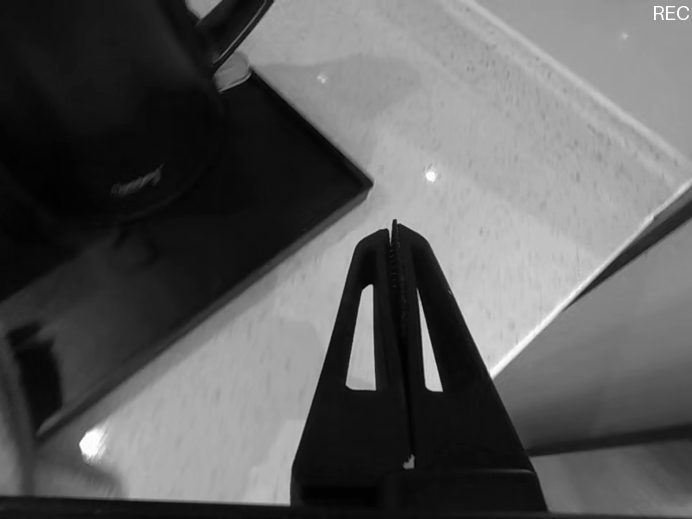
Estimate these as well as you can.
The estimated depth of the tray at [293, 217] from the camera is 29.5 cm.
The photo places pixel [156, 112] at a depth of 25.1 cm.
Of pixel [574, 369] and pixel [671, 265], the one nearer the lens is pixel [671, 265].
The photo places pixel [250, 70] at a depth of 33.5 cm.
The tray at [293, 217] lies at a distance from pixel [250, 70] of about 12.1 cm.
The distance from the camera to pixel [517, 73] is 32.3 cm.
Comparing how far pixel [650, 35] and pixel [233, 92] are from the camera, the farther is pixel [233, 92].
